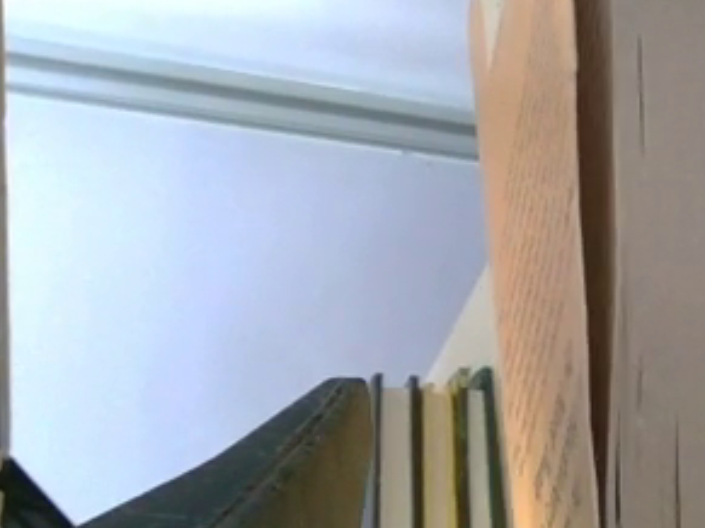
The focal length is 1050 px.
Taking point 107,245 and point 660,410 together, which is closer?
point 660,410

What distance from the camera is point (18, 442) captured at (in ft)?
2.287

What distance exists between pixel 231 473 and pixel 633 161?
0.169 feet

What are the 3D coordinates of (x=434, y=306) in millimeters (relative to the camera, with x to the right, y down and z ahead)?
(62, 31, 761)

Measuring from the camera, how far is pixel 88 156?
732 millimetres

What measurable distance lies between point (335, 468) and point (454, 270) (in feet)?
2.104

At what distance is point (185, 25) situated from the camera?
677mm

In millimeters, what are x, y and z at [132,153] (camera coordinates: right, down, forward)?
(-140, -73, 739)

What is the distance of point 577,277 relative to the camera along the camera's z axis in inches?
3.92

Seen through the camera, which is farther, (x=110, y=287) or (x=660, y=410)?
(x=110, y=287)

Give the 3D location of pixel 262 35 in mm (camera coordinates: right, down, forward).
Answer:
(-51, -141, 671)

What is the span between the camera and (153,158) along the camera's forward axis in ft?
2.432

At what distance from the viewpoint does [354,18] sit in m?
0.629

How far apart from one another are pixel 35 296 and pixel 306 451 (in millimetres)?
624

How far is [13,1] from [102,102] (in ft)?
0.284

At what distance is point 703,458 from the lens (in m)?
0.085

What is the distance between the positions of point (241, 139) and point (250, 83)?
4.2cm

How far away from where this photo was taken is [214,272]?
2.416ft

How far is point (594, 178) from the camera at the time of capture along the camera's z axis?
10.0cm

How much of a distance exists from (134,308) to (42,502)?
0.656 ft
